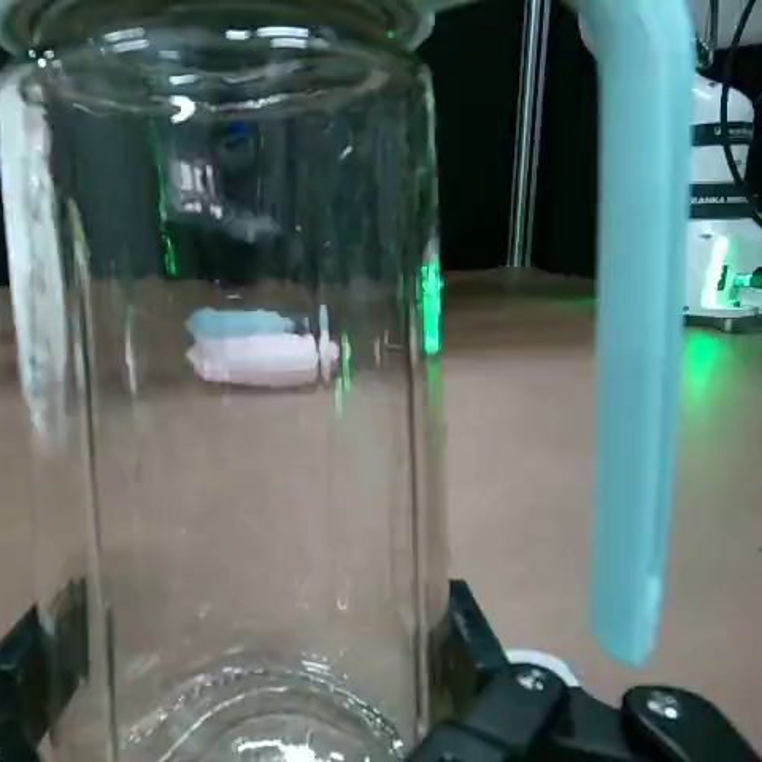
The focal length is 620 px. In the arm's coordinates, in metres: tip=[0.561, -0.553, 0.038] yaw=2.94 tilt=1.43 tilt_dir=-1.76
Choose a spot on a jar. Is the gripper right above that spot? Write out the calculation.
Jar: pixel (230, 397)
Going straight down, the gripper lands at: (273, 716)
Offset right in the image ~ 0.000 m
Offset up in the image ~ -0.037 m (as if seen from straight overhead; perspective puts the point's pixel above the landing spot)
Image right, in the arm's axes = (cos(yaw), sin(yaw)) = (cos(2.94), sin(2.94)) = (-0.980, 0.200)
Image up, in the arm's axes = (-sin(yaw), cos(yaw)) = (-0.200, -0.980)
Move = offset right * image right + offset up * image up = 0.000 * (-0.980, 0.200) + (-0.037) * (-0.200, -0.980) = (0.007, 0.036) m
Target = tip + move = (0.561, -0.553) + (0.007, 0.036) = (0.568, -0.517) m
Distance to move = sqrt(0.007**2 + 0.036**2) = 0.037 m
Lined up (within 0.02 m)? 0.037 >= 0.02, so no
